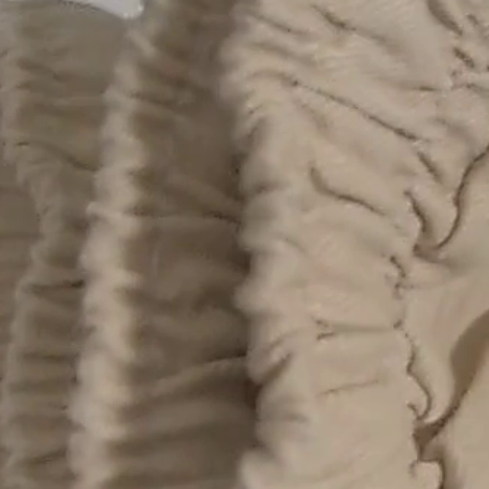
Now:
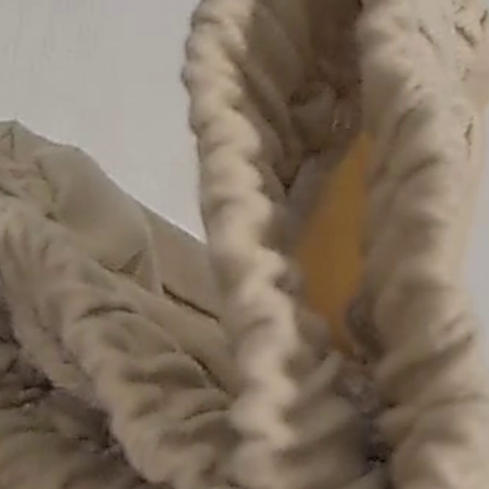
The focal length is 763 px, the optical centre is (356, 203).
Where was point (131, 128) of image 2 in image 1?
out of view
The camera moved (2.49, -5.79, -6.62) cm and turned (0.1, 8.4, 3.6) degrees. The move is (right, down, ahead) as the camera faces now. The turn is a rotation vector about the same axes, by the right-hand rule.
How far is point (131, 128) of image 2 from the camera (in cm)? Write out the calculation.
In image 1: out of view, so can't triangulate
Estimated depth ≈ 25.6 cm
